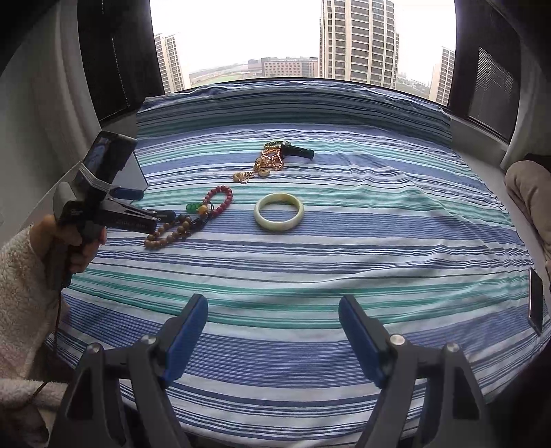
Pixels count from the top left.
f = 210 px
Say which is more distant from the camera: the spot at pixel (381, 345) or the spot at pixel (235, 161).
The spot at pixel (235, 161) is further away.
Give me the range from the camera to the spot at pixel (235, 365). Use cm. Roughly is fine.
The depth is 19cm.
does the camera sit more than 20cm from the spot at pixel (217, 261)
Yes.
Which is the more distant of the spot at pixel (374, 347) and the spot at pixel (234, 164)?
The spot at pixel (234, 164) sits farther back.
